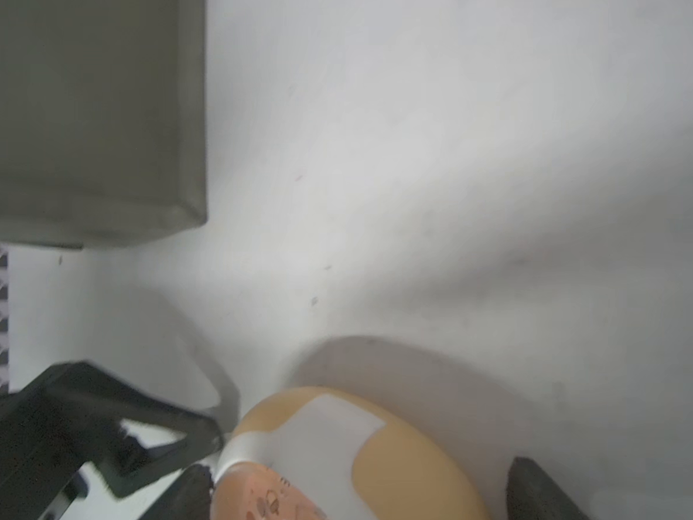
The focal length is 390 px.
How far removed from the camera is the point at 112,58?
162mm

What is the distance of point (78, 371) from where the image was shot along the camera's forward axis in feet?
0.548

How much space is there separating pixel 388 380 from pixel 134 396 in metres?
0.114

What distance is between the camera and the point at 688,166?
0.079m

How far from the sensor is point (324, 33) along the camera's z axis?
0.140m

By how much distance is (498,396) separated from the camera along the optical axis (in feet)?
0.334

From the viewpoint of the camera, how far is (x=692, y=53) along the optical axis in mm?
78

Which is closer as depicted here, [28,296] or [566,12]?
[566,12]

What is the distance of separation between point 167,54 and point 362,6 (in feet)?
0.343

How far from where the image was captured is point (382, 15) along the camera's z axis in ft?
0.409

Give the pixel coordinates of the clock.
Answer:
(385, 481)

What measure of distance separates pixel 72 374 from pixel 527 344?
179mm

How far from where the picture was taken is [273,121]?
157 millimetres

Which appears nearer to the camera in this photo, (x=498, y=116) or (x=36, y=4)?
(x=498, y=116)

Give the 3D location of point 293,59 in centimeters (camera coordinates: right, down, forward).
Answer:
(-2.1, -7.2, 15.0)

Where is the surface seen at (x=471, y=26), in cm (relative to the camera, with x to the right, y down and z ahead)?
(3.3, -5.8, 10.6)

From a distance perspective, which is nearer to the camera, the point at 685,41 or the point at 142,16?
the point at 685,41
